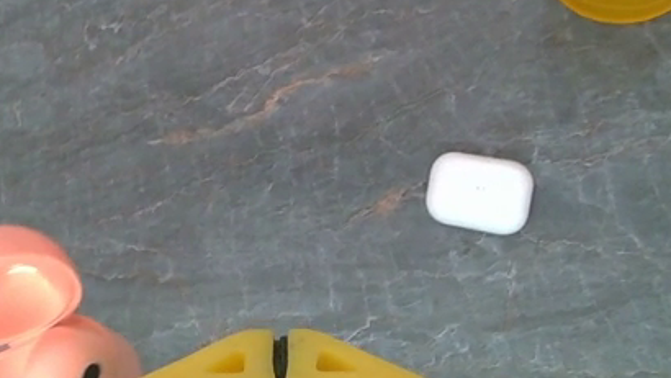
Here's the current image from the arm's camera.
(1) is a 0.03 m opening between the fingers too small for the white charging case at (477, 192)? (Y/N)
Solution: Y.
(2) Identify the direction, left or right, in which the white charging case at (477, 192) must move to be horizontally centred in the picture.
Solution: Left.
